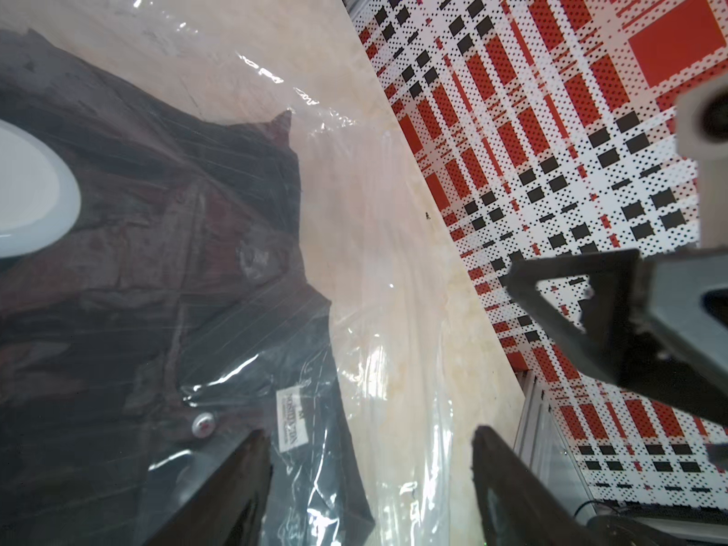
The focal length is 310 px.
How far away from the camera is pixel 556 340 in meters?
0.150

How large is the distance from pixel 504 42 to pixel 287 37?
12.91 inches

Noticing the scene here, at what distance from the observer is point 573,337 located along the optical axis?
5.77 inches

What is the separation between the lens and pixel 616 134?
41.7cm

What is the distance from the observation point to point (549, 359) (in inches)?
21.88

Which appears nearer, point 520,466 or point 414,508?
point 520,466

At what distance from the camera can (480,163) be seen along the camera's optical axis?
52.5cm

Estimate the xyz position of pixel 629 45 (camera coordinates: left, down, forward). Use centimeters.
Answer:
(-34.4, -27.6, 38.6)

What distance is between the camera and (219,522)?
6.5 centimetres

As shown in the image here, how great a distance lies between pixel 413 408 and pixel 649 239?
0.417 m

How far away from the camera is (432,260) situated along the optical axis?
433 millimetres

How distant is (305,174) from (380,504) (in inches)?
10.90

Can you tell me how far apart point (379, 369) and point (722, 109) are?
0.864 feet

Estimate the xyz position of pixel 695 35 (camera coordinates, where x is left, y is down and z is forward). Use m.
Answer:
(-0.395, -0.266, 0.354)

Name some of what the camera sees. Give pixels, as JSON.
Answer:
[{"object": "folded dark grey shirt", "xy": [142, 283]}]

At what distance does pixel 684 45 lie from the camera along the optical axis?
36.1 centimetres

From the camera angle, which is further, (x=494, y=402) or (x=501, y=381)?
(x=501, y=381)

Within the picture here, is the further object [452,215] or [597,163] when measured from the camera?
[452,215]
